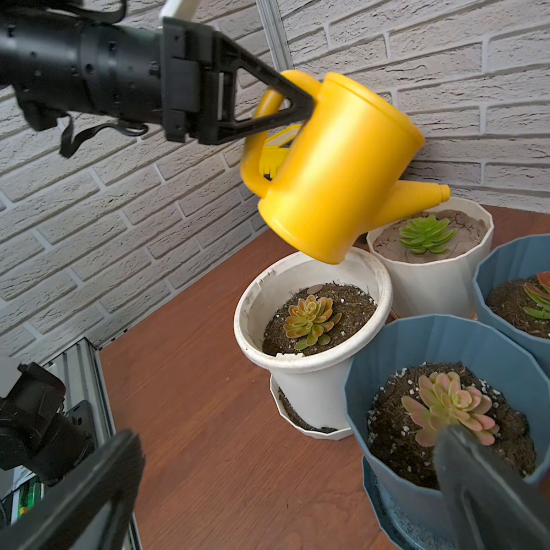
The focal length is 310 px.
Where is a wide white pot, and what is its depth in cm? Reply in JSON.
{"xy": [311, 376], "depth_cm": 28.0}
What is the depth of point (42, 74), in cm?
20.5
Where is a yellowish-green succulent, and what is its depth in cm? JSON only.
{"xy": [309, 319], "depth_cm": 33.8}
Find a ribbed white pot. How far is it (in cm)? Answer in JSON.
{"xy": [428, 276], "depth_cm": 33.4}
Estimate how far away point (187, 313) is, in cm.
65.0
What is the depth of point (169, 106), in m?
0.194
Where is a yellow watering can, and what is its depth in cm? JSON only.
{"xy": [337, 166], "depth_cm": 22.7}
